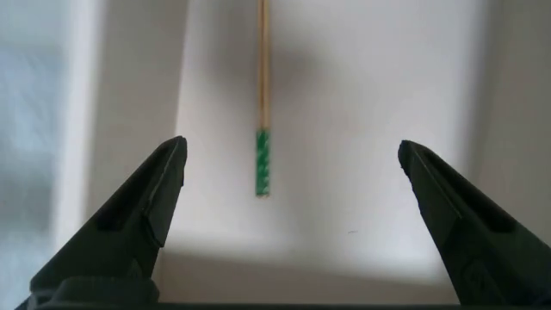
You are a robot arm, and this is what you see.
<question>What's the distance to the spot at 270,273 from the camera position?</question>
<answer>0.325m</answer>
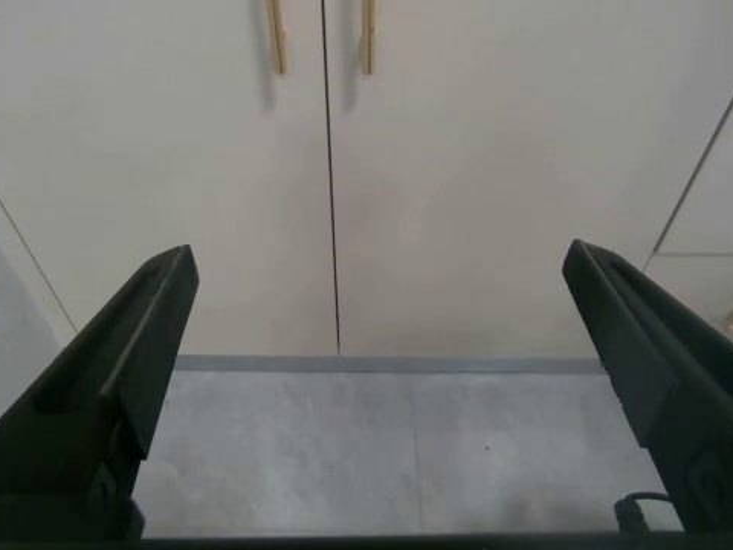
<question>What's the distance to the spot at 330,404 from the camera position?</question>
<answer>0.806m</answer>
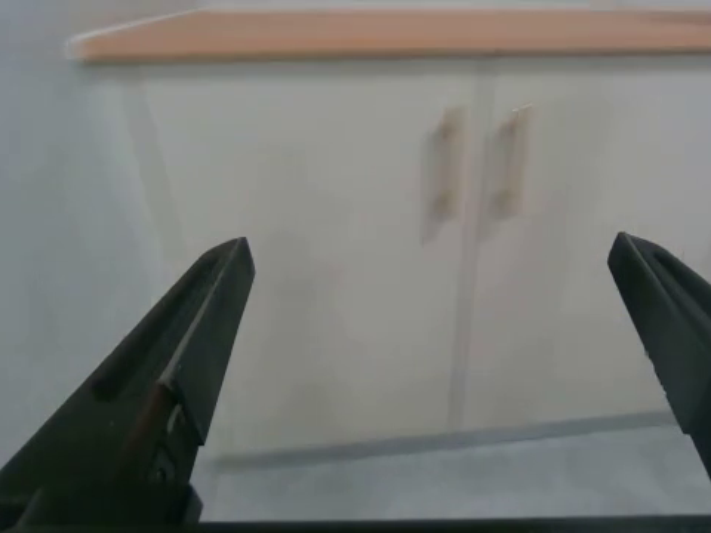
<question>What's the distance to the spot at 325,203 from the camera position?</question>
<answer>0.611m</answer>
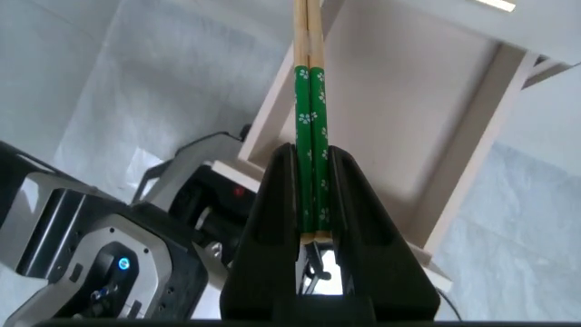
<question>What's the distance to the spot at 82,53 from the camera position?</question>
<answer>1.072m</answer>
